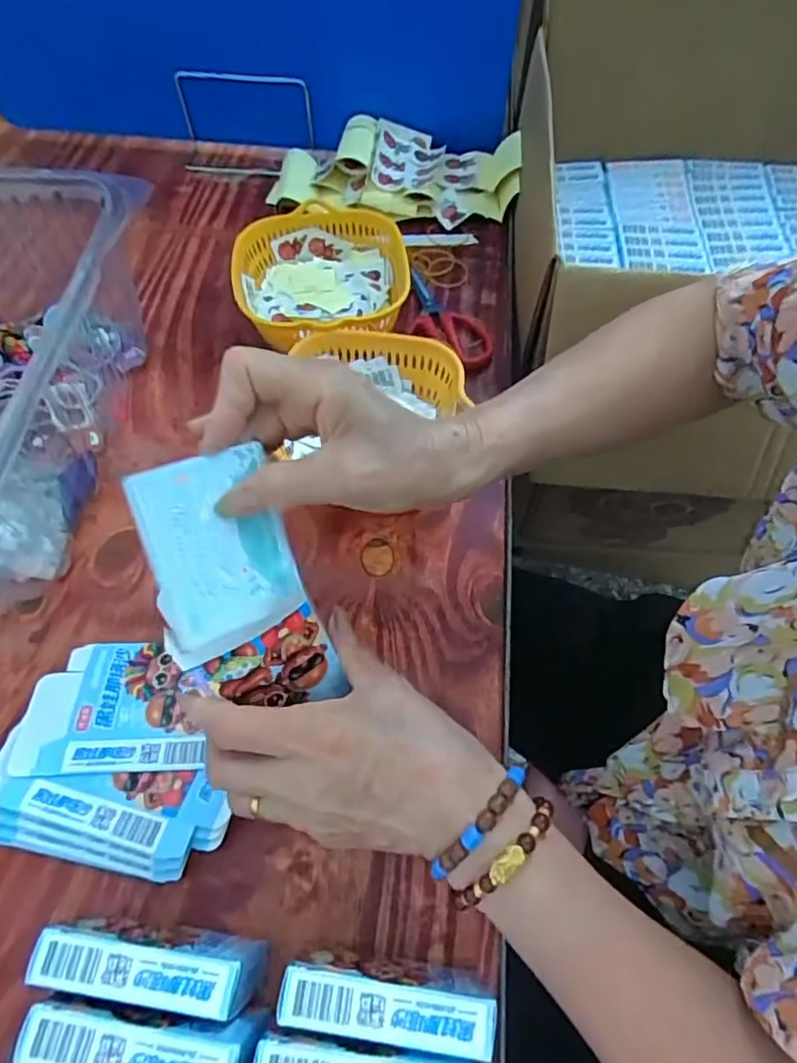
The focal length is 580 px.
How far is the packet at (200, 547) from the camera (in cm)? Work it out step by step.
Edge pixels: (189, 457), (243, 644)
Actual size ~ 9.1 cm
Apparent size = sqrt((243 - 189)**2 + (644 - 457)**2) = 195 px
Distance = focal length * actual size / apparent size = 580 * 9.1 / 195 = 27.1 cm
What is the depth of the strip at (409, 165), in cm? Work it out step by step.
Edge pixels: (284, 158), (519, 185)
Actual size ~ 25.3 cm
Apparent size = sqrt((519 - 284)**2 + (185 - 158)**2) = 237 px
Distance = focal length * actual size / apparent size = 580 * 25.3 / 237 = 61.9 cm
